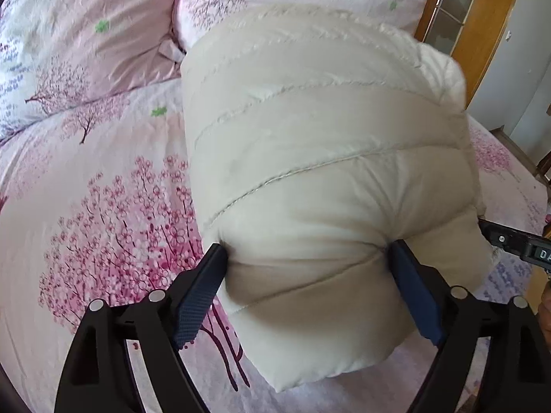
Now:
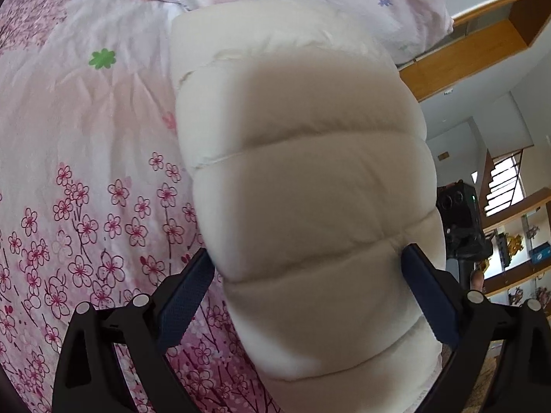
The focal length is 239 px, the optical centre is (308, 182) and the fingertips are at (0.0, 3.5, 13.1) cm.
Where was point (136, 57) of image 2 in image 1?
[179, 105]
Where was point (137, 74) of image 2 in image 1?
[181, 112]
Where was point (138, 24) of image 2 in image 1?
[177, 90]
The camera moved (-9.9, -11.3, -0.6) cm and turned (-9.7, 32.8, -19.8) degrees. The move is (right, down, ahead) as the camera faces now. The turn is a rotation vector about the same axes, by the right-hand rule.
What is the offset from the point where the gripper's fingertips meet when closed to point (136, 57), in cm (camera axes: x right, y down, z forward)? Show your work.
Match in image 1: (179, 105)
Lens distortion: noticeable, but triangulation still works here
With the camera's turn undone = (179, 105) rotated by (9.7, -32.8, 19.8) degrees = (-71, -146)
Parallax in x = -71 - 136 = -207 px
Pixels from centre = -71 - 308 = -379 px
Depth = (focal length * move right - pixels from centre * move ahead) / parallax = (239 * (-9.9) - (-379) * (-0.6)) / (-207) = (-2366.1 - 227.4) / (-207) = -2593.5 / (-207) = 12.5 cm
Right of the camera: about -12.8 cm
Down from the camera: about -9.3 cm
Offset = (right, down, depth) - fingertips = (-12.8, -9.3, 12.5) - (0.0, 3.5, 13.1) = (-12.8, -12.8, -0.6) cm
Between the fingers? no
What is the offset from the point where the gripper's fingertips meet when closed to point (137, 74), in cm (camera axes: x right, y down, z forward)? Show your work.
Match in image 1: (181, 112)
Lens distortion: noticeable, but triangulation still works here
With the camera's turn undone = (181, 112) rotated by (9.7, -32.8, 19.8) degrees = (-68, -128)
Parallax in x = -68 - 137 = -205 px
Pixels from centre = -68 - 308 = -376 px
Depth = (focal length * move right - pixels from centre * move ahead) / parallax = (239 * (-9.9) - (-376) * (-0.6)) / (-205) = (-2366.1 - 225.6) / (-205) = -2591.7 / (-205) = 12.6 cm
Right of the camera: about -12.3 cm
Down from the camera: about -7.7 cm
Offset = (right, down, depth) - fingertips = (-12.3, -7.7, 12.6) - (0.0, 3.5, 13.1) = (-12.3, -11.2, -0.5) cm
Between the fingers? no
